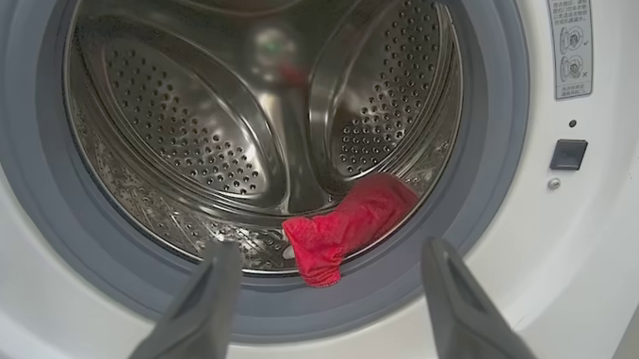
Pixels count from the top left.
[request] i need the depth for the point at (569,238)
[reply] 0.334 m
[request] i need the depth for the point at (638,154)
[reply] 0.290 m
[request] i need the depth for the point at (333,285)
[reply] 0.374 m
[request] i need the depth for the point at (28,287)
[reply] 0.314 m
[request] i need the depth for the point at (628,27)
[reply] 0.262 m
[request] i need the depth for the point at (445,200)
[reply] 0.342 m
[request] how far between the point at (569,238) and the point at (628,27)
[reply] 0.152 m
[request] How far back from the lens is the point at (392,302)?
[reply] 0.351 m
